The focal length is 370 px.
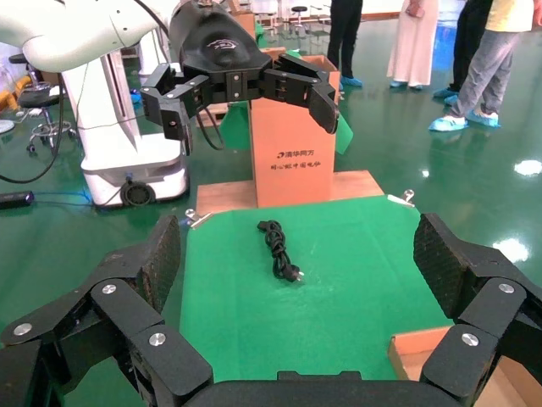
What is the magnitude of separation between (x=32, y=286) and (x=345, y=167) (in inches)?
78.65

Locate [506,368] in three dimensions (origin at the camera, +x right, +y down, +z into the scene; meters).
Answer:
(0.375, 0.262, 0.574)

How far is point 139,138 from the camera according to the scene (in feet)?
7.35

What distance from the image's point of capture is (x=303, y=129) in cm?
172.6

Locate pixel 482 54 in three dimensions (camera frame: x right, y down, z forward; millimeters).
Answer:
(1555, -1094, 2687)

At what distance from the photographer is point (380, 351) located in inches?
24.57

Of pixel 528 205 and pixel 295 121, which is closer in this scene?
pixel 295 121

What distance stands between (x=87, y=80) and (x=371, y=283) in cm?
176.9

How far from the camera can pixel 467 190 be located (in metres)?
2.31

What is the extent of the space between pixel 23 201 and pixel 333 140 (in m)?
2.00

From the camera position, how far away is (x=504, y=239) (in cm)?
190.9

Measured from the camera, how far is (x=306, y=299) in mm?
727

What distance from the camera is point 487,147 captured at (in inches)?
108.89

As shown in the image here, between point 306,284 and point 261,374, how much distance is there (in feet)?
0.72

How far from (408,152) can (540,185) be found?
0.86 m

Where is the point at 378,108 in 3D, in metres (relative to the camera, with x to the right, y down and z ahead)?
(1.041, -0.918, 3.550)

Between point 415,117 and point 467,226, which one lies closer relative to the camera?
point 467,226

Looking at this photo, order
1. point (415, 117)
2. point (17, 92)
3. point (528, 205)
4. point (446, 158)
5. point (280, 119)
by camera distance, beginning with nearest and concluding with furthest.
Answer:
point (280, 119), point (528, 205), point (446, 158), point (415, 117), point (17, 92)

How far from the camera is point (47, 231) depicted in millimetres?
2184

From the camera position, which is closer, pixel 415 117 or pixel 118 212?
pixel 118 212

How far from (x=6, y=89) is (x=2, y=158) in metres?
1.60

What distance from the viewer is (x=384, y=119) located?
3306 mm

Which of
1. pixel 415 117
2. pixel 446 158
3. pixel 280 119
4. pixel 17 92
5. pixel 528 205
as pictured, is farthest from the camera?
pixel 17 92
